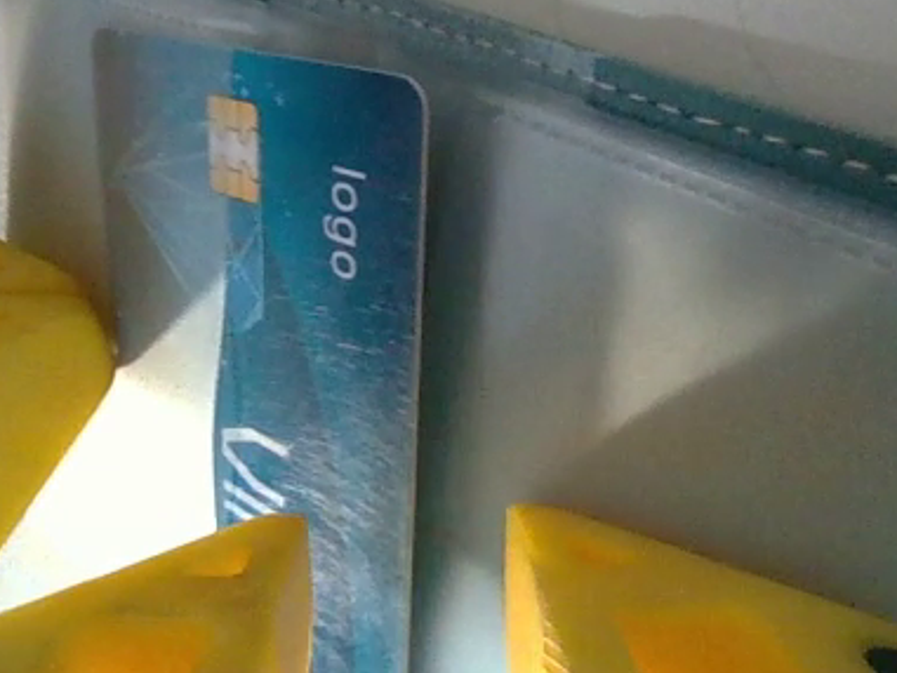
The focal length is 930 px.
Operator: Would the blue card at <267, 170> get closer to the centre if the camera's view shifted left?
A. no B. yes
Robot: B
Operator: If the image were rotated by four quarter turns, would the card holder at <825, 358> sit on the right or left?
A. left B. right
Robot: B
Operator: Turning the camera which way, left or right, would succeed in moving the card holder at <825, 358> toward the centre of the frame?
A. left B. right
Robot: B
